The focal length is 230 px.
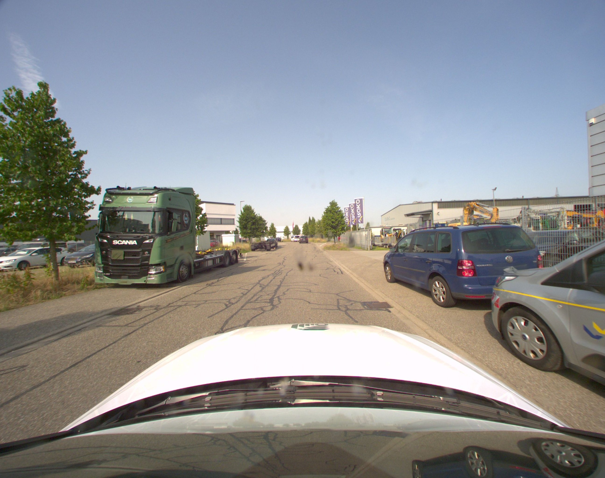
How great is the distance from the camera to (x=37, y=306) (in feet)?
18.9

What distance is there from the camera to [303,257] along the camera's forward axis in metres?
17.8

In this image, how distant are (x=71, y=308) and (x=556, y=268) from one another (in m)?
9.00

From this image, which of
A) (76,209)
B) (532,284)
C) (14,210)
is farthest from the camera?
(76,209)

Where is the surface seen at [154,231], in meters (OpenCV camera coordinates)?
(-5.23, -0.21, 7.78)

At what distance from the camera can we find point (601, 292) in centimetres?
187

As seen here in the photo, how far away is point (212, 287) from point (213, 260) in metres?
4.34

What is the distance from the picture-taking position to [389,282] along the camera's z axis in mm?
7272

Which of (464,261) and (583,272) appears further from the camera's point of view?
(464,261)

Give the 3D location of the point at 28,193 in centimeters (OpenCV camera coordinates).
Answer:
(-812, -126, 661)

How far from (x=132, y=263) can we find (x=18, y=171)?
3.68 m

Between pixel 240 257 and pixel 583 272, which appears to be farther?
pixel 240 257

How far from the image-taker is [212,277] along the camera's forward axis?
9905 mm

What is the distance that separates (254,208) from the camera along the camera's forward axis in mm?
32282

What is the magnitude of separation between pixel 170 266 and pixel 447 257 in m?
8.76

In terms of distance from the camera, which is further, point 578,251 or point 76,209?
point 76,209

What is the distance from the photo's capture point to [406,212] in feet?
200

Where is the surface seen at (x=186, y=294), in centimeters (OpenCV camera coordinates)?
(-363, 170, 687)

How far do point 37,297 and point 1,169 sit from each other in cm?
366

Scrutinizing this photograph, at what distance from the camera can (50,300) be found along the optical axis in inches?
253

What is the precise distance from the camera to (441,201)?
158 ft

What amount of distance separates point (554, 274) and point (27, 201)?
11.4 metres

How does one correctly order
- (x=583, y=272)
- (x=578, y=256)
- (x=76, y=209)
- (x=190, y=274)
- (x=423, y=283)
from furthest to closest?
(x=190, y=274), (x=76, y=209), (x=423, y=283), (x=578, y=256), (x=583, y=272)
